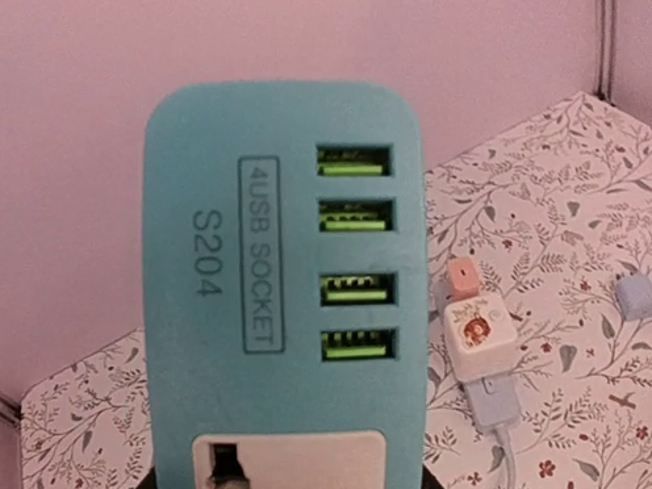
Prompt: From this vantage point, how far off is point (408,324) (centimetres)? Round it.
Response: ~7 centimeters

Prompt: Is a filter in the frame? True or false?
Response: False

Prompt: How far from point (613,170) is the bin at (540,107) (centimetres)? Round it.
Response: Not found

